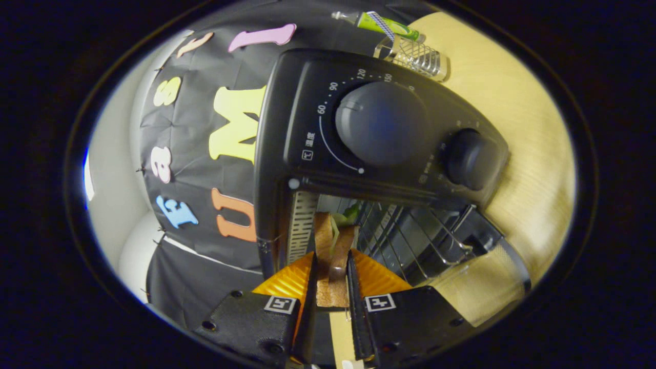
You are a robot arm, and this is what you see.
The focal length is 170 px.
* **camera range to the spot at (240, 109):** 48.0 cm
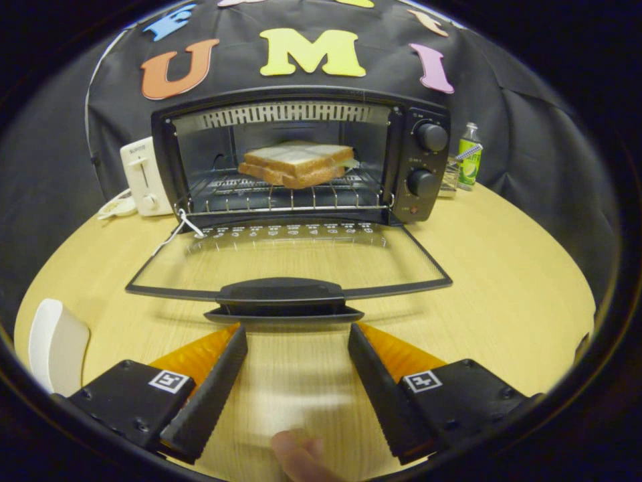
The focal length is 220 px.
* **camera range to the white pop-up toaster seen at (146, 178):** 25.8 cm
